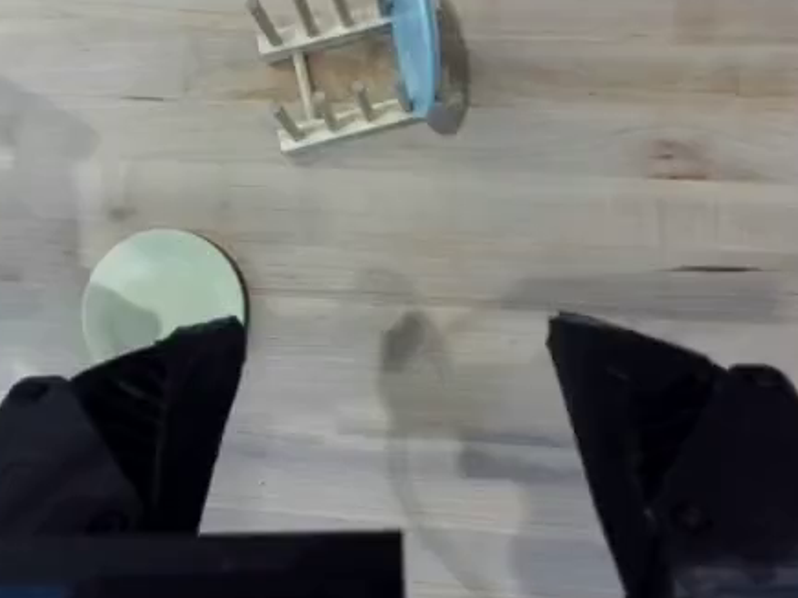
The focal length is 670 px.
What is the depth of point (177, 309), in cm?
46.6
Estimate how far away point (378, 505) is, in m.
0.445
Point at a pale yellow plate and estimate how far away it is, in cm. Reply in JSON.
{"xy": [166, 285], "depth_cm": 46.8}
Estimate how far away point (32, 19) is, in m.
0.491
